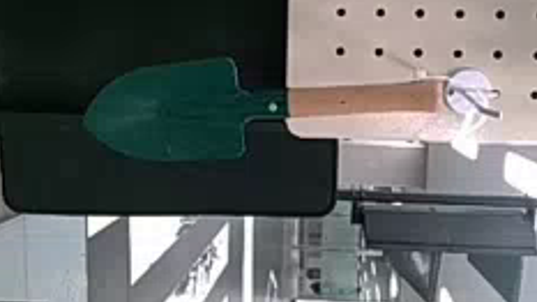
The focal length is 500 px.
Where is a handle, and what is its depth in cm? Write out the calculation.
Position in the image: (413, 95)
Endpoints: (291, 102), (443, 96)
Span in the image = sqrt((443 - 291)^2 + (102 - 96)^2) = 152 px
Real span: about 8.5 cm
Depth = focal length * real span / span in the image = 500 * 8.5 / 152 = 28.0 cm
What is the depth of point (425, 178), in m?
4.868
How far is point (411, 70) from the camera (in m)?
0.378
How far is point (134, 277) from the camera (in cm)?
261.2
